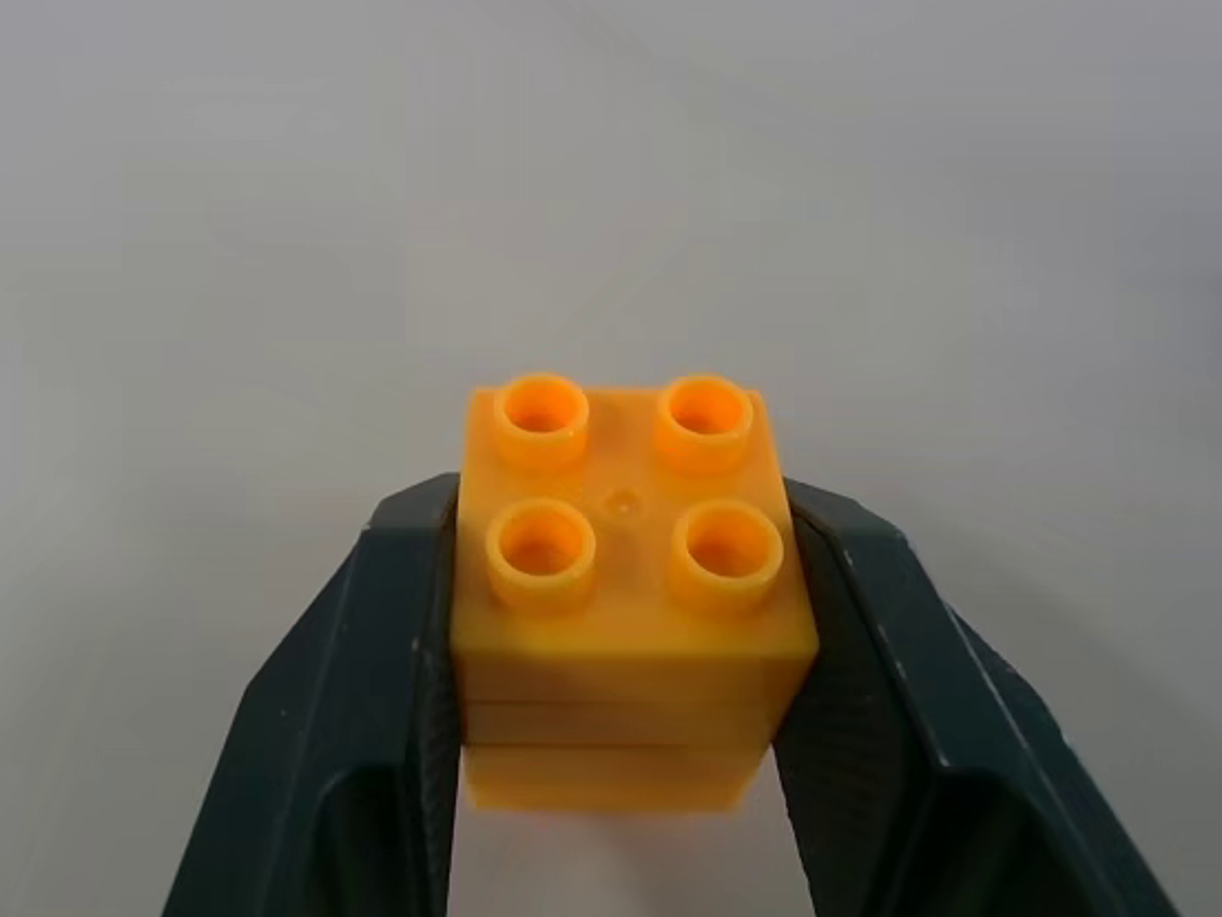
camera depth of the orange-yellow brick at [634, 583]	3.0 inches
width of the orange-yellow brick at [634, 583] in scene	1.2 inches
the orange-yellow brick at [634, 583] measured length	1.8 inches
